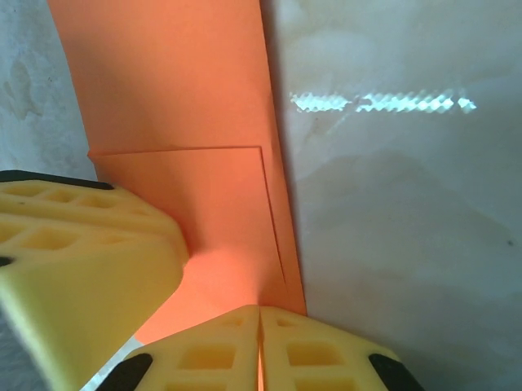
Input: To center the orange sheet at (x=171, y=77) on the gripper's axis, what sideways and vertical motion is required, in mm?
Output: left 23mm, then up 65mm
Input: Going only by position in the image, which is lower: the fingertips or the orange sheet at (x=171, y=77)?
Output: the fingertips
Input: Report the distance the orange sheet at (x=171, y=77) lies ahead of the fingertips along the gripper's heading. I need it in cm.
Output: 1.8cm
